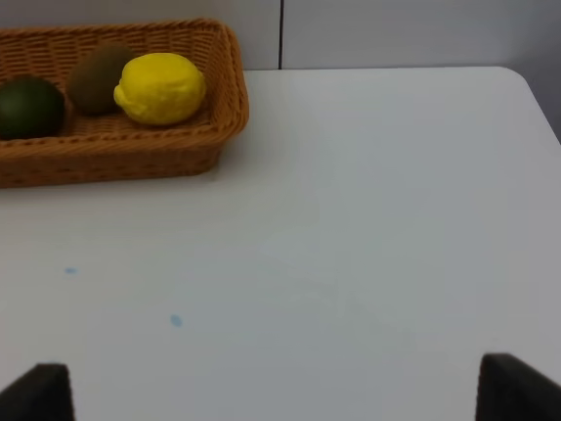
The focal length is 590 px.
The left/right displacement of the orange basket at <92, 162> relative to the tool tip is 14 cm left.
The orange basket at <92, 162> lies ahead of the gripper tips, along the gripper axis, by 40 cm.
